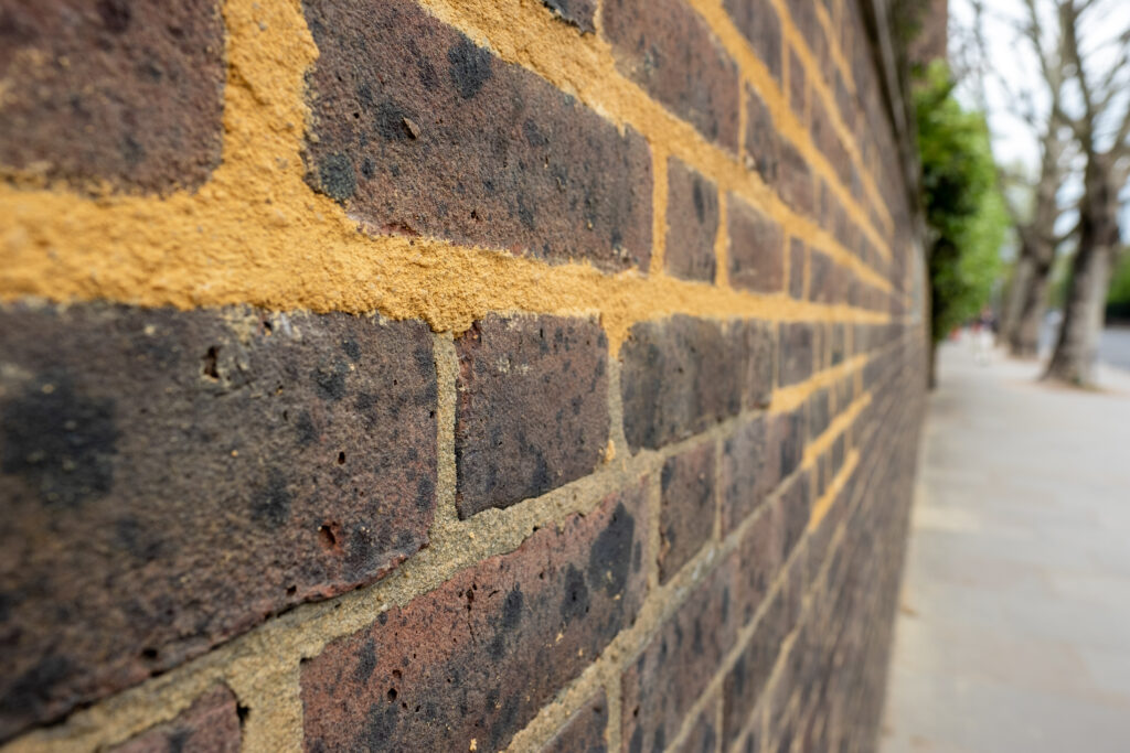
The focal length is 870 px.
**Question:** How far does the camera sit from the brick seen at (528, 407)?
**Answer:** About 30cm.

